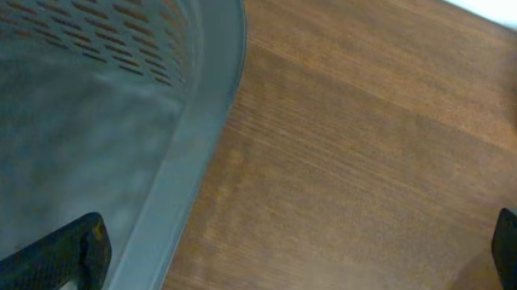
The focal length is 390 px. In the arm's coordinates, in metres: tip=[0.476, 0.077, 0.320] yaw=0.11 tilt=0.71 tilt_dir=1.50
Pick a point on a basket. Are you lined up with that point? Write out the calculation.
Basket: at (207, 19)
Going straight down, the gripper lands at: (257, 199)
Offset right in the image ~ -0.032 m
Offset up in the image ~ 0.077 m
Image right, in the arm's axes = (cos(yaw), sin(yaw)) = (cos(0.11), sin(0.11)) = (0.994, 0.110)
Image up, in the arm's axes = (-sin(yaw), cos(yaw)) = (-0.110, 0.994)
Move = offset right * image right + offset up * image up = -0.032 * (0.994, 0.110) + 0.077 * (-0.110, 0.994) = (-0.040, 0.073) m
Goal = tip + move = (0.476, 0.077) + (-0.040, 0.073) = (0.436, 0.150) m
Distance to move = sqrt((-0.040)**2 + 0.073**2) = 0.083 m
Lined up (within 0.02 m)? 0.083 >= 0.02, so no
